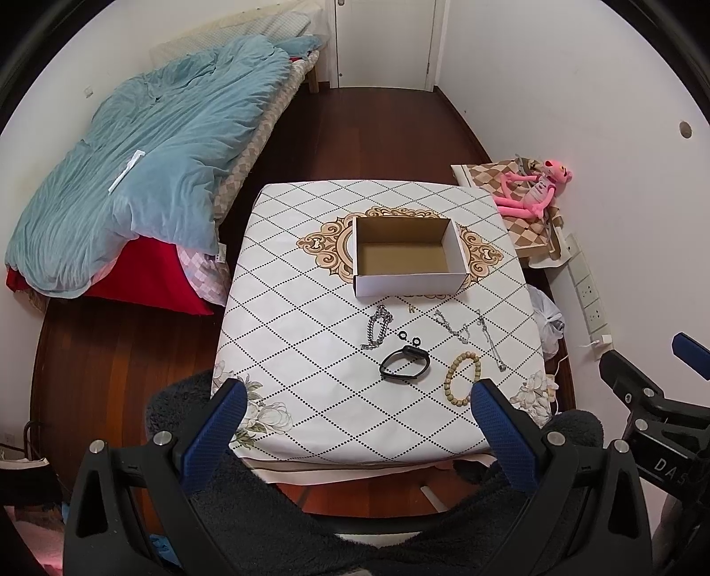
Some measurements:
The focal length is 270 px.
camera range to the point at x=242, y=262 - 489 mm
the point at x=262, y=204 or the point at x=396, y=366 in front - The point at x=396, y=366
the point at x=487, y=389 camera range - 95 mm
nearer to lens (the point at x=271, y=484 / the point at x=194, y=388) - The point at x=271, y=484
